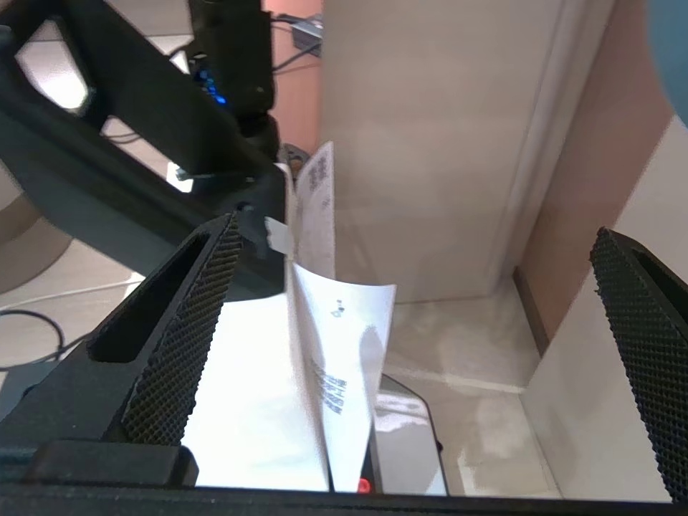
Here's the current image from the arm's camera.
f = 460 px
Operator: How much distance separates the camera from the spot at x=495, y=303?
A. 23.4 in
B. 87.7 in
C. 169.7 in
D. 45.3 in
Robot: D.
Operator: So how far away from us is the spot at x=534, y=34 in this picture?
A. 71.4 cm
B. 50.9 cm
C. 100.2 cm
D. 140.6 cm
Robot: A.
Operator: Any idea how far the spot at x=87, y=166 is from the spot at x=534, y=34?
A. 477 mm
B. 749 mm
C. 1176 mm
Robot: B.
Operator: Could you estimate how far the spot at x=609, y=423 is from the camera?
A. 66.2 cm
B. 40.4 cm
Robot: A.
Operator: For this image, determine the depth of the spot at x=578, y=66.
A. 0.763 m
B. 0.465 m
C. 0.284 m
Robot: A.
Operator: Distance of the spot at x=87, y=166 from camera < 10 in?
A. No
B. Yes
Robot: B.
